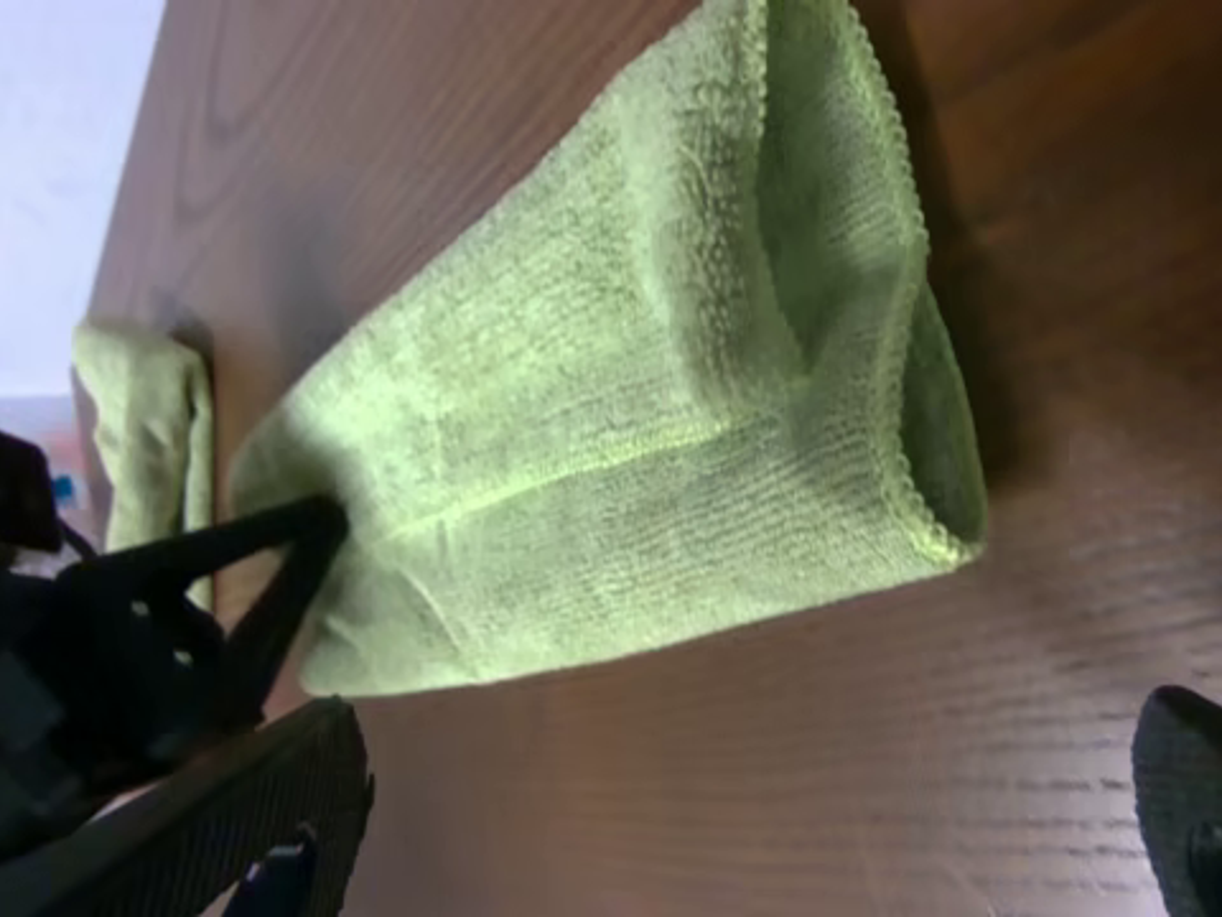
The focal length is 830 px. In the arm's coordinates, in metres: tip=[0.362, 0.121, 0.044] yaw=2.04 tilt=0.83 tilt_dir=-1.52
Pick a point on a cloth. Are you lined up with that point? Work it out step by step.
Cloth: pixel (632, 434)
Where the gripper would land, going straight down: (980, 642)
Offset right in the image ≈ -0.071 m
Offset up in the image ≈ 0.029 m
Image right, in the arm's axes = (cos(yaw), sin(yaw)) = (cos(2.04), sin(2.04)) = (-0.452, 0.892)
Image up, in the arm's axes = (-sin(yaw), cos(yaw)) = (-0.892, -0.452)
Move = offset right × image right + offset up × image up = -0.071 × (-0.452, 0.892) + 0.029 × (-0.892, -0.452) = (0.006, -0.076) m
Target = tip + move = (0.362, 0.121) + (0.006, -0.076) = (0.368, 0.045) m
Distance to move = √(0.006² + (-0.076)²) = 0.076 m
Lined up (within 0.02 m)? 0.076 ≥ 0.02, so no
